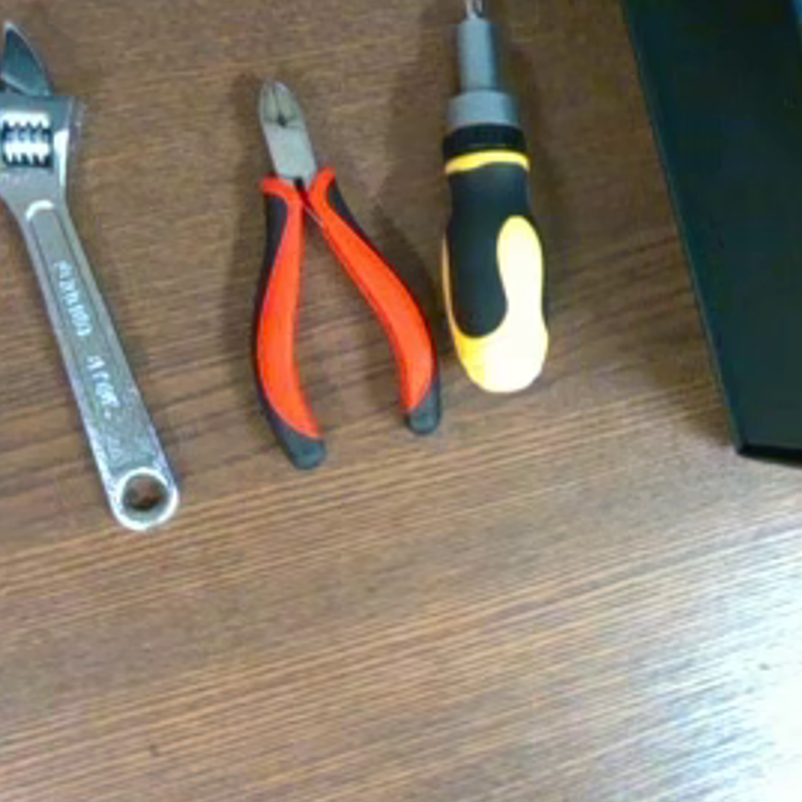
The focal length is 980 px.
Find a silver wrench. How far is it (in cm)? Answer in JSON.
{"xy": [7, 127], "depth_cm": 26.5}
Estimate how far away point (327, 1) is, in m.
0.30
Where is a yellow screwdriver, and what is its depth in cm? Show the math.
Location: (492, 246)
Endpoints: (451, 194), (529, 191)
Apparent size = √((529 - 451)² + (194 - 191)²) = 78 px
Actual size ≈ 2.2 cm
Depth = focal length × actual size / apparent size = 980 × 2.2 / 78 = 27.6 cm
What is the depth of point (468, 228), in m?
0.28
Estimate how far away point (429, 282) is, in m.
0.30
